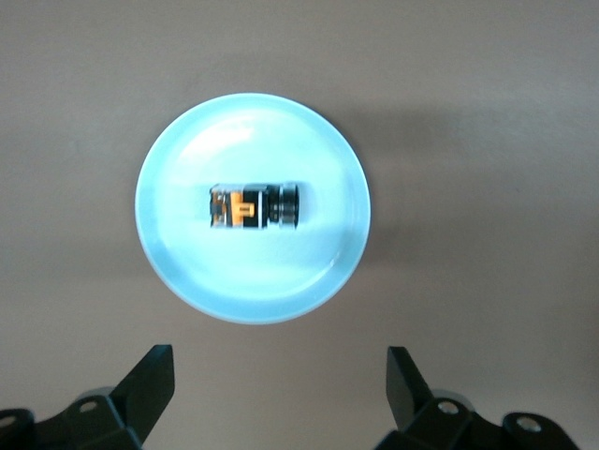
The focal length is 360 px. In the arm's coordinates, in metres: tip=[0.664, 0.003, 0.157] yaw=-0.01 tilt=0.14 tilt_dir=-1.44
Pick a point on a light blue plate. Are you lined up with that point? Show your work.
Light blue plate: at (269, 276)
Where the gripper would land: (286, 260)
Offset right in the image ≈ -0.016 m
Offset up in the image ≈ -0.014 m
Image right, in the arm's axes = (cos(yaw), sin(yaw)) = (cos(-0.01), sin(-0.01)) = (1.000, -0.010)
Image up, in the arm's axes = (-sin(yaw), cos(yaw)) = (0.010, 1.000)
Move = offset right × image right + offset up × image up = -0.016 × (1.000, -0.010) + (-0.014) × (0.010, 1.000) = (-0.016, -0.014) m
Target = tip + move = (0.664, 0.003) + (-0.016, -0.014) = (0.648, -0.011) m
Length of the move = √((-0.016)² + (-0.014)²) = 0.021 m
Lined up (within 0.02 m)? 0.021 ≥ 0.02, so no
